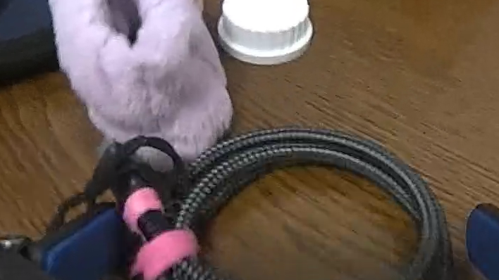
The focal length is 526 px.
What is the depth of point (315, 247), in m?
0.156
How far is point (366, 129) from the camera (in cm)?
19.4
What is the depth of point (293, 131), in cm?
16.7
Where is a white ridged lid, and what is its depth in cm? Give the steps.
Position in the image: (266, 23)
Edge pixels: (218, 23), (311, 23)
Apparent size = 311 - 218 = 93 px
True size ≈ 4.0 cm
Depth = focal length * true size / apparent size = 526 * 4.0 / 93 = 22.6 cm
